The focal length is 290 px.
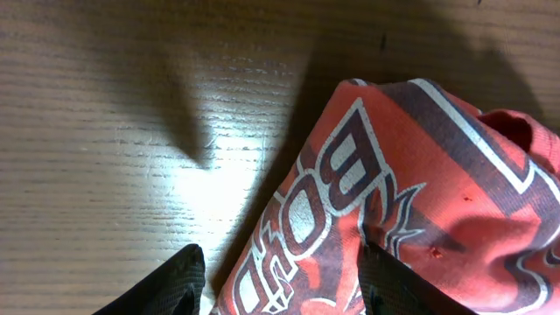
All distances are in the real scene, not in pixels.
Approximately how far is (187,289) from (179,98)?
61 millimetres

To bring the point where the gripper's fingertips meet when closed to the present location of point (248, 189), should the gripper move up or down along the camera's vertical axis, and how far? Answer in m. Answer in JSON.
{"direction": "up", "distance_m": 0.020}

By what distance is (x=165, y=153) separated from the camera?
0.354 feet

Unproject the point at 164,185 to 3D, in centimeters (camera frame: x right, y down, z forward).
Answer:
(-4.7, 1.1, 11.4)

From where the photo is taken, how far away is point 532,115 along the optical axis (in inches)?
5.00

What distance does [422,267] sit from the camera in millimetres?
95

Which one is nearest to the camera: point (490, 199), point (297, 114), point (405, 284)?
point (405, 284)

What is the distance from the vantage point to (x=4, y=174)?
4.01 inches

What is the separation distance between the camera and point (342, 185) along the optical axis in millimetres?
88

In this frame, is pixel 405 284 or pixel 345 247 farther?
pixel 345 247

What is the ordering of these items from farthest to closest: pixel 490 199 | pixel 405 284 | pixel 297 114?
pixel 297 114, pixel 490 199, pixel 405 284

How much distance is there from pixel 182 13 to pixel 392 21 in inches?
2.74

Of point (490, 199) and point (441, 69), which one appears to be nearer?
point (490, 199)

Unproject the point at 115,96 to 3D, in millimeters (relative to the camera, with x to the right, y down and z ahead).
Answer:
(-56, -21, 95)

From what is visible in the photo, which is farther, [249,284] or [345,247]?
[249,284]

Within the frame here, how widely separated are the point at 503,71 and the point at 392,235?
8.4 centimetres

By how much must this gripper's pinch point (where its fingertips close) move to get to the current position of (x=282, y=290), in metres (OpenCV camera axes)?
(0.001, 0.016, 0.011)

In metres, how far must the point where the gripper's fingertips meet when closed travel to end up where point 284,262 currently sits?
0.008

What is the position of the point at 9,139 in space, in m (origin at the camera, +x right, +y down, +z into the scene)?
(-0.093, -0.006, 0.096)

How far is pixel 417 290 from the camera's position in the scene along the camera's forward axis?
0.202ft

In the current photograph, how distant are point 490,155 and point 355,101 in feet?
0.136

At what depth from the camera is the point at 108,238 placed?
123mm

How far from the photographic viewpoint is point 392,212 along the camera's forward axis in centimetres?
8.7

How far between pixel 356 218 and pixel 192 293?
0.054m

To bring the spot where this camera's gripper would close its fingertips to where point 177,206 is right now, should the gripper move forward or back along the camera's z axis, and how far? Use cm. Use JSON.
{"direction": "forward", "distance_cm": 2.5}

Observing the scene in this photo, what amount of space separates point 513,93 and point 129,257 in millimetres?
184

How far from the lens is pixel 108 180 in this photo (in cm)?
11.0
